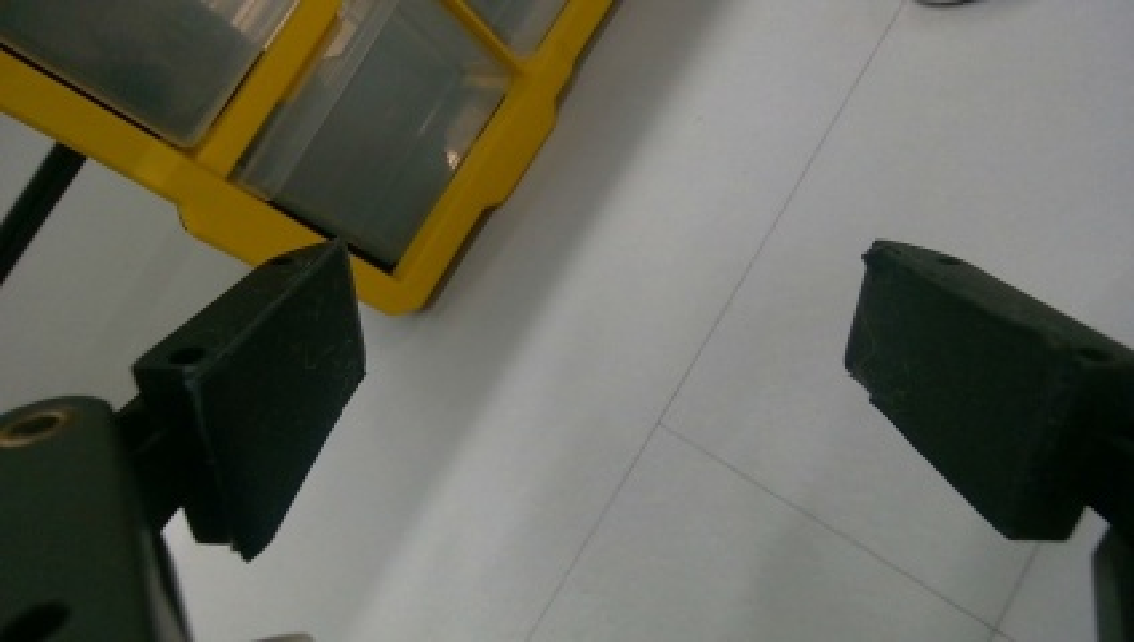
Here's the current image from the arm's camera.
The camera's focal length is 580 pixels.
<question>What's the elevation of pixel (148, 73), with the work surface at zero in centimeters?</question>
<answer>Its height is 14 cm.</answer>
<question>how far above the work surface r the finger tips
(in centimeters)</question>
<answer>I'd estimate 8 cm.</answer>
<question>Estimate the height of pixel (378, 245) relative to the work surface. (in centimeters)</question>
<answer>Its height is 4 cm.</answer>
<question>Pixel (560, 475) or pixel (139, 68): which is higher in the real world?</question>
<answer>Pixel (139, 68) is higher.</answer>
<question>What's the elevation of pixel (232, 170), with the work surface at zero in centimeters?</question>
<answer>Its height is 11 cm.</answer>
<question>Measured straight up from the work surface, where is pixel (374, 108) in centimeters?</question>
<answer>Its height is 7 cm.</answer>
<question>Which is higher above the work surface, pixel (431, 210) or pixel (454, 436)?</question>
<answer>It's pixel (431, 210).</answer>
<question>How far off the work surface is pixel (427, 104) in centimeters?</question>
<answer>It's 6 cm up.</answer>
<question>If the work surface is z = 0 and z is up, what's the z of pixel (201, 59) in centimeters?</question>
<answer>Its height is 13 cm.</answer>
